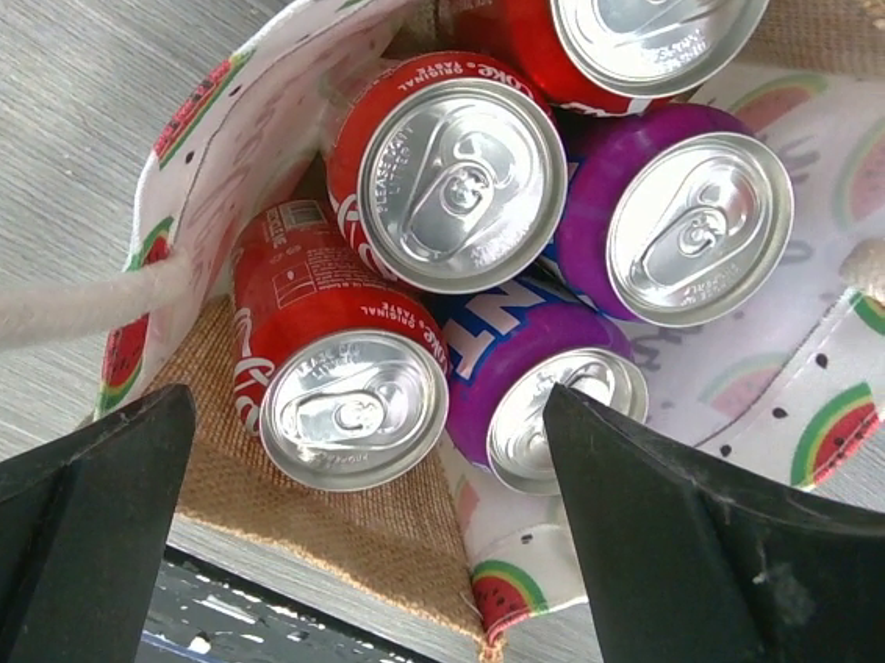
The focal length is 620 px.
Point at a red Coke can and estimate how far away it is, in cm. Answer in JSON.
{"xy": [619, 28], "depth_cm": 14.0}
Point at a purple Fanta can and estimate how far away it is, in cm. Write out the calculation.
Location: (521, 338)
Edge pixels: (453, 437), (599, 315)
Span in pixels = sqrt((599 - 453)**2 + (437 - 315)**2) = 190 px
Physical span ~ 5.8 cm
Depth = focal length * physical span / span in pixels = 620 * 5.8 / 190 = 18.9 cm
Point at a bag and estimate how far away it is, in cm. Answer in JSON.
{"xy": [472, 554], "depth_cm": 20.2}
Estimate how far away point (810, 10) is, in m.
0.15
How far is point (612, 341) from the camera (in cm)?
18.0
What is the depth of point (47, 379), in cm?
29.4
